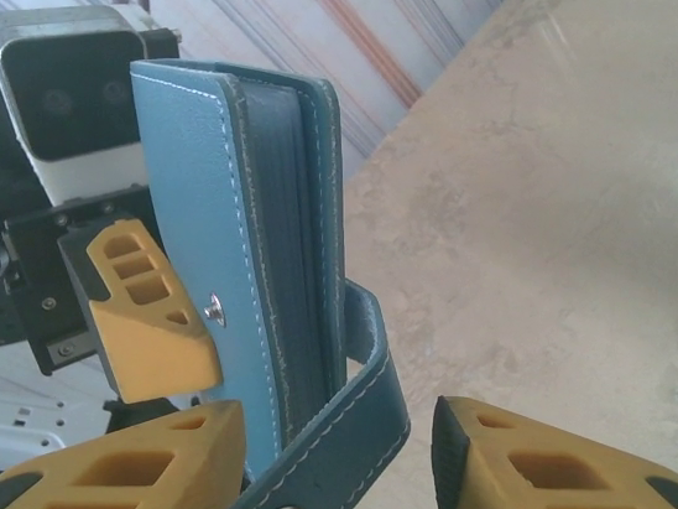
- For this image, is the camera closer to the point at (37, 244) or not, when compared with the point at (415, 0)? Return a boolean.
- true
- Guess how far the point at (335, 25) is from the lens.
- 69 cm
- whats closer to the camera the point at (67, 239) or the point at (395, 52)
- the point at (67, 239)
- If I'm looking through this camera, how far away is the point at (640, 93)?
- 44 cm
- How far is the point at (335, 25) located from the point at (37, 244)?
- 62 cm
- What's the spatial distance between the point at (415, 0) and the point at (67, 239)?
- 70 cm
